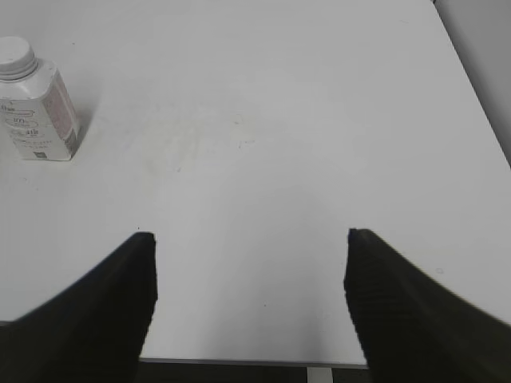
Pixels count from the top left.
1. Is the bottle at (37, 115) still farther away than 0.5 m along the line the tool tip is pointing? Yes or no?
No
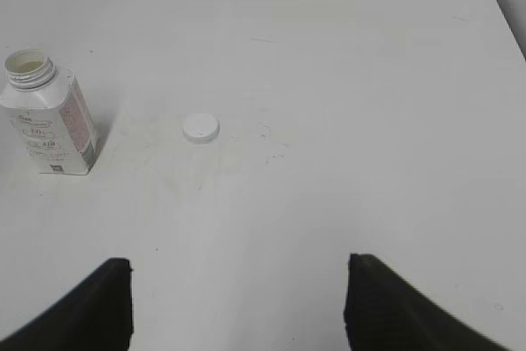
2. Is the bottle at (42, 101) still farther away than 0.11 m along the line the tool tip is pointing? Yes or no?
Yes
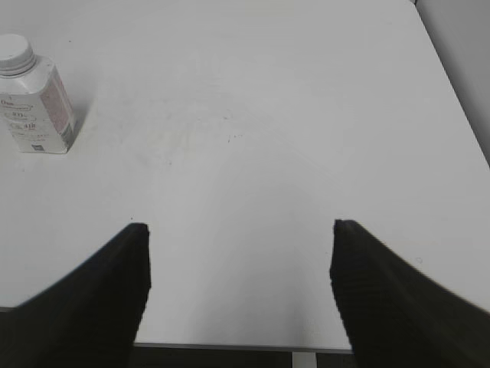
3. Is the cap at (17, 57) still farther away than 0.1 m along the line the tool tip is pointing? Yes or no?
Yes
